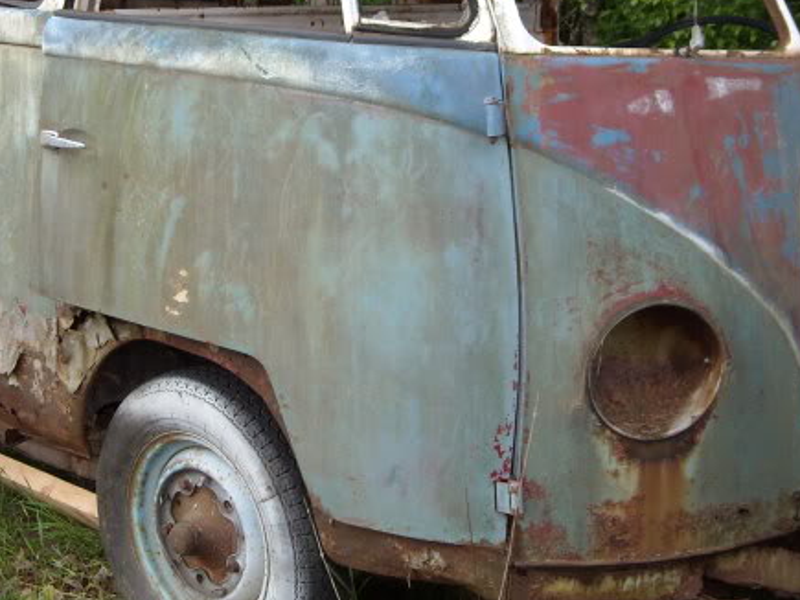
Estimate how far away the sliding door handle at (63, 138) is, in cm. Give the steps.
Opposite edges: (39, 138), (87, 144)
Physical size ≈ 9.7 cm
Apparent size = √((87 − 39)² + (144 − 138)²) = 48 px
Focal length ≈ 1490 px
Distance = focal length × physical size / apparent size = 1490 × 9.7 / 48 = 301.1 cm
